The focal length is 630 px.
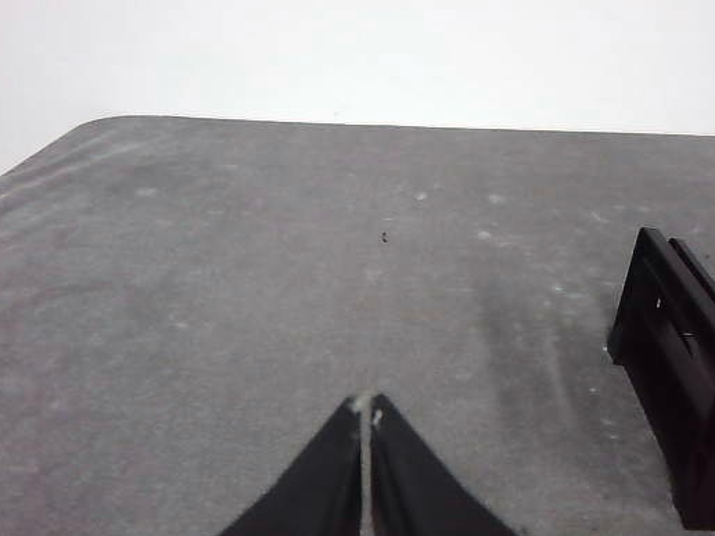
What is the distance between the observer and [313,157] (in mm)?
639

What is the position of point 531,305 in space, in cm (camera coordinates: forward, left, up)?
(40.0, -11.1, -2.4)

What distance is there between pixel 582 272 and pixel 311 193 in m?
0.241

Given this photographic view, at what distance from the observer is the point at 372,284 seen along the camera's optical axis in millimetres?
420

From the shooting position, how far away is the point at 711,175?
598 millimetres

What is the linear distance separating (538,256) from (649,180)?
0.674 ft

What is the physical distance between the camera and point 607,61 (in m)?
0.673

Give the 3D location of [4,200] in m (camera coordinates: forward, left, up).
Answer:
(0.543, 0.300, 0.058)

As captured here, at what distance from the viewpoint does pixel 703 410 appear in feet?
0.834

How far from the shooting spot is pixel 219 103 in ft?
2.383

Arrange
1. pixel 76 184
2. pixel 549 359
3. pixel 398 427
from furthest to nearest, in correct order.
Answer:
pixel 76 184 → pixel 549 359 → pixel 398 427

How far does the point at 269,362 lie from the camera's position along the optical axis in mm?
348

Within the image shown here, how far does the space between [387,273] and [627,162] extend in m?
0.334

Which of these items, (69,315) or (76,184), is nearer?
(69,315)

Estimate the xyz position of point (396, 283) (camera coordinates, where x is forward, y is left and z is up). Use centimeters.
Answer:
(42.2, -2.7, -1.0)

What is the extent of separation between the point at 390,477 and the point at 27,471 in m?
0.251

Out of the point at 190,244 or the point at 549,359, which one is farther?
the point at 190,244

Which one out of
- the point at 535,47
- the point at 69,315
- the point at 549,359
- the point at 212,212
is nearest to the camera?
the point at 549,359

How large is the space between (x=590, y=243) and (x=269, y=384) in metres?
0.277

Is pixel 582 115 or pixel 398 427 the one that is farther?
pixel 582 115

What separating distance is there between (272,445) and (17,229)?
0.320 m

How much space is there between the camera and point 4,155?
2.551ft

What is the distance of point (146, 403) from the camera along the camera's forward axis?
320 mm
